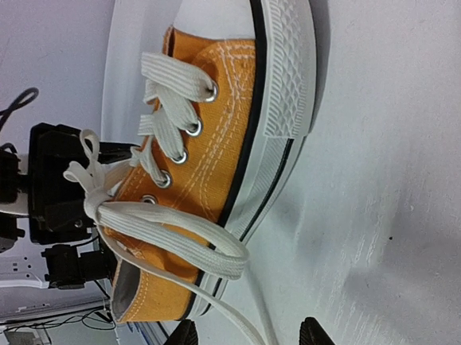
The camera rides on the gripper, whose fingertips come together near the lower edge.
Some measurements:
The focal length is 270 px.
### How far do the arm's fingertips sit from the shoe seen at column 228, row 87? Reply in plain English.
Approximately 9 cm.

